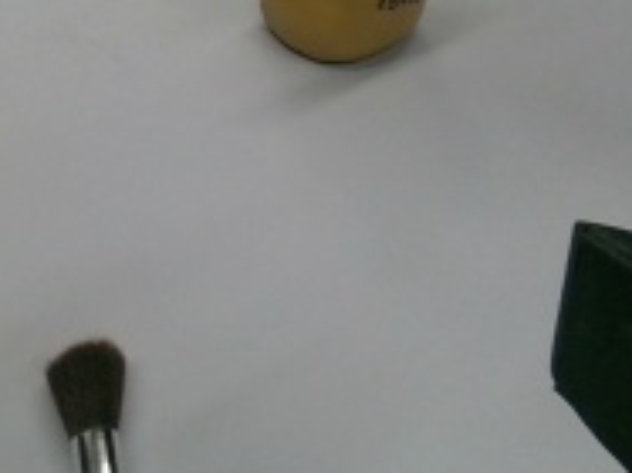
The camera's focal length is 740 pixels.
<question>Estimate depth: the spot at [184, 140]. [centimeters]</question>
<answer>Approx. 31.6 cm</answer>
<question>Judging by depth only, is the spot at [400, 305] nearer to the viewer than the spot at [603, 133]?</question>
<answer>Yes</answer>
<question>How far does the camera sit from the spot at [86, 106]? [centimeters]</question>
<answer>Approx. 32.5 cm</answer>
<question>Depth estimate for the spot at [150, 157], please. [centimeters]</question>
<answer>Approx. 30.6 cm</answer>
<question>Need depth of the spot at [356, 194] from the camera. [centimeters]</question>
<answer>Approx. 30.6 cm</answer>
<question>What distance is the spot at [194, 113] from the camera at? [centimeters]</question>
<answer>Approx. 33.0 cm</answer>
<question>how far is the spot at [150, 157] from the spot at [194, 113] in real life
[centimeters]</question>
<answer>Approx. 3.6 cm</answer>
